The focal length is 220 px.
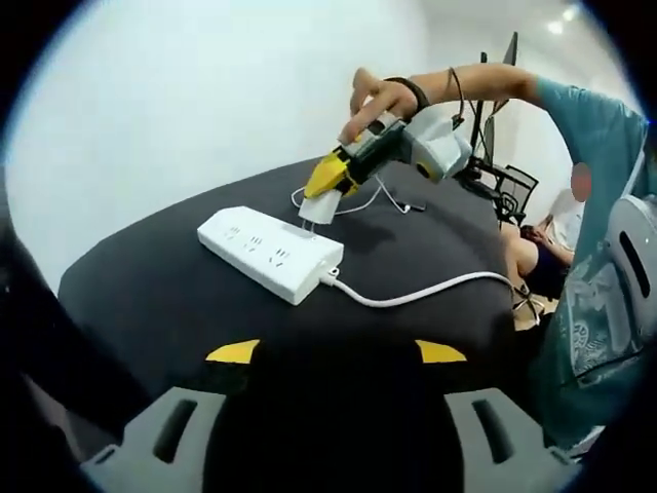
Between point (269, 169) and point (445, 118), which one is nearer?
point (445, 118)

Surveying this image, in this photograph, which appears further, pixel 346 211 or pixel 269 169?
pixel 269 169

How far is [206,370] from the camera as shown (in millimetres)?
67

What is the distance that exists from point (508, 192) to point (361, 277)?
204.1cm

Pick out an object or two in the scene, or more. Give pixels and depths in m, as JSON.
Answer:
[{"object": "white power strip", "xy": [268, 253], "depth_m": 0.239}]

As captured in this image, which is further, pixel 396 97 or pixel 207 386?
pixel 396 97

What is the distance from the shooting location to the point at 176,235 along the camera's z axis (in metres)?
0.314

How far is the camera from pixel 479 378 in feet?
0.195

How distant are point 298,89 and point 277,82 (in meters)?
0.097

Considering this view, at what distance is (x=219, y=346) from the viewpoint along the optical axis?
0.548 ft

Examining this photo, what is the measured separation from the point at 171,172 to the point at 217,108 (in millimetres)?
197

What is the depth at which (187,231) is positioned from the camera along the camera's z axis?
1.074 feet

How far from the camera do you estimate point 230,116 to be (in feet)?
1.502

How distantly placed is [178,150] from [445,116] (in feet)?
1.755

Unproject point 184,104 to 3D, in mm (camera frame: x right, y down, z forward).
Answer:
(-344, -330, 332)

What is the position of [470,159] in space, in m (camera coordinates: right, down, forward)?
(0.722, -0.453, 0.900)

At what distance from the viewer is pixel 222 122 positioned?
447mm

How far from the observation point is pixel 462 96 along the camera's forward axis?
224 millimetres
